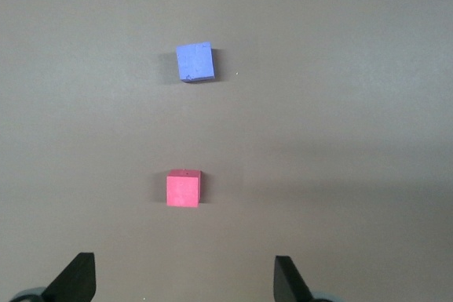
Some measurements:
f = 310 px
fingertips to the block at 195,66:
0.431 meters
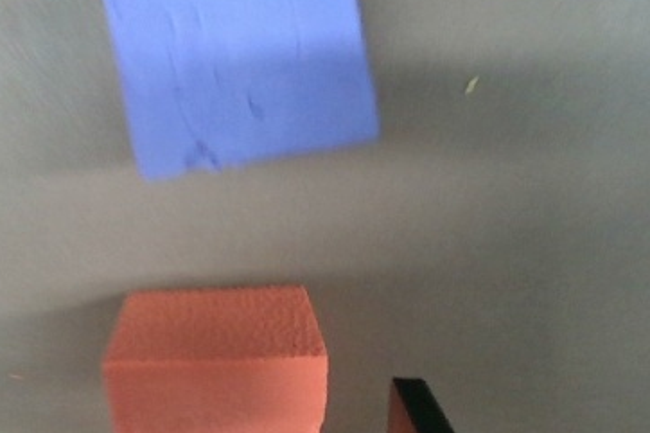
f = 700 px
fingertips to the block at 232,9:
0.096 meters
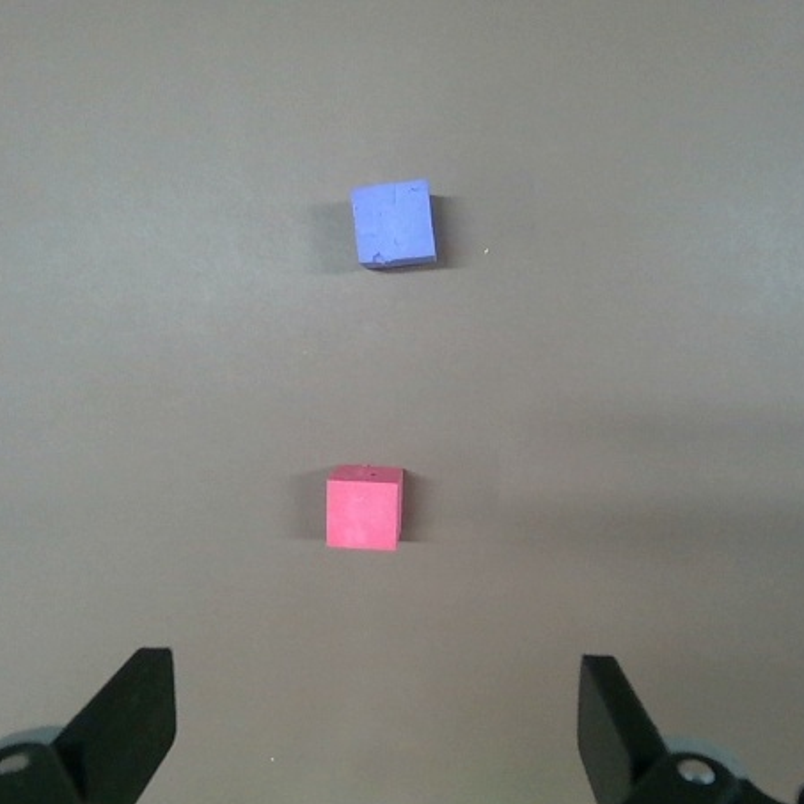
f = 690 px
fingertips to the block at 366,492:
0.411 meters
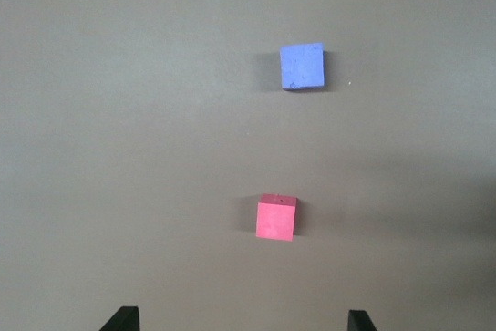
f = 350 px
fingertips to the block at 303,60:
0.429 meters
